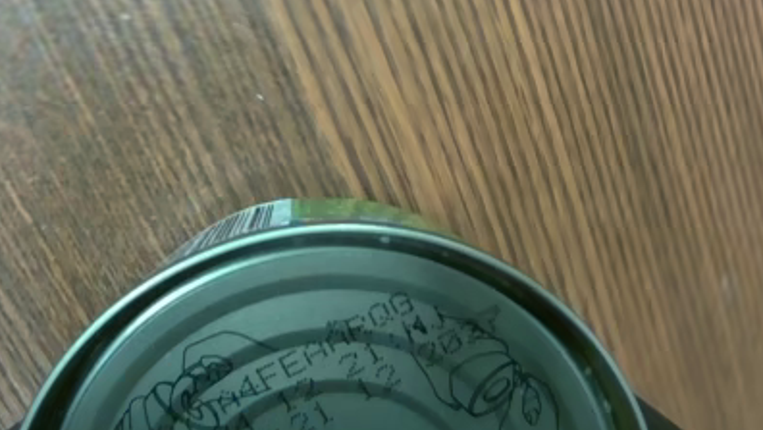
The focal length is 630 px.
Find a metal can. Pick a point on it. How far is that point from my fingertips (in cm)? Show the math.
Where the fingertips would meet: pixel (335, 427), depth: about 9.5 cm
Metal can: pixel (338, 390), depth: about 7.5 cm
Forward = object depth - fingertip depth = 7.5 - 9.5 = -2.0 cm
Right of the fingertips: about 0.0 cm
Down from the fingertips: about -1.2 cm
Distance = sqrt(forward^2 + right^2 + down^2) = sqrt((-2.0)^2 + 0.0^2 + (-1.2)^2) = 2.3 cm
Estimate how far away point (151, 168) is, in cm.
9.6
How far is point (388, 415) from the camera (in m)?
0.075
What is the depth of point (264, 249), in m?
0.073
